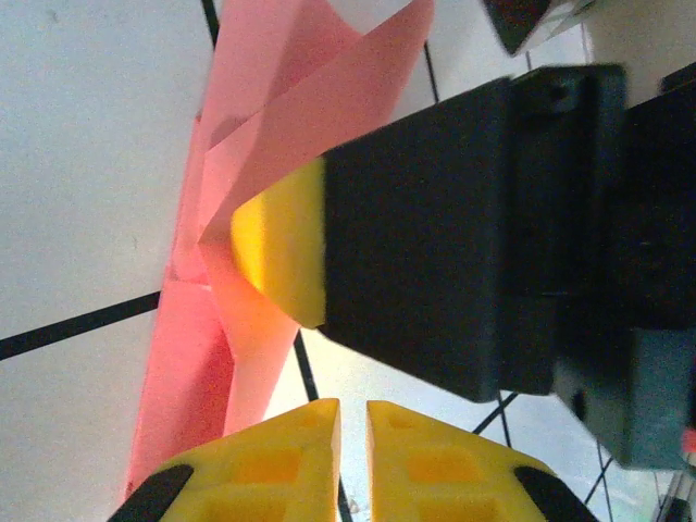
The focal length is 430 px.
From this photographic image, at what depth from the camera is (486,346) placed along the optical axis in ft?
0.238

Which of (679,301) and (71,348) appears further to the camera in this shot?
(71,348)

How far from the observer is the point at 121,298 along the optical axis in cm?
10.1

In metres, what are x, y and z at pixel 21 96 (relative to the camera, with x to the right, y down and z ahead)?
(-0.069, -0.036, 0.091)

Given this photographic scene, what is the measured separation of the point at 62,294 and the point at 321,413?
0.063 meters

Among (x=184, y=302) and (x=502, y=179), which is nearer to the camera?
(x=502, y=179)

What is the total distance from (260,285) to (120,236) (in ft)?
0.118

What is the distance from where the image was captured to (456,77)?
7.84 inches

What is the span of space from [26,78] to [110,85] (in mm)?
16

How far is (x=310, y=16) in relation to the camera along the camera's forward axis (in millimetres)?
144

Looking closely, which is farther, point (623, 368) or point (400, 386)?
point (400, 386)

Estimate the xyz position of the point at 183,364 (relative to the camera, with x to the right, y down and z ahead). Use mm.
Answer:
(-42, 26, 110)

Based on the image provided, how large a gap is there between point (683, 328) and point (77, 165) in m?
0.120

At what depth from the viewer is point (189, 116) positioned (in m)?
0.115

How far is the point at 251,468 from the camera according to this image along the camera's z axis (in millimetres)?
71

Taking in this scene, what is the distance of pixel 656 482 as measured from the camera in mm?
358

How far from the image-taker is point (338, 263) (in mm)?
82

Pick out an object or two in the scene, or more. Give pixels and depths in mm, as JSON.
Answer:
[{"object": "folded paper", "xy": [315, 97], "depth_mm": 142}]
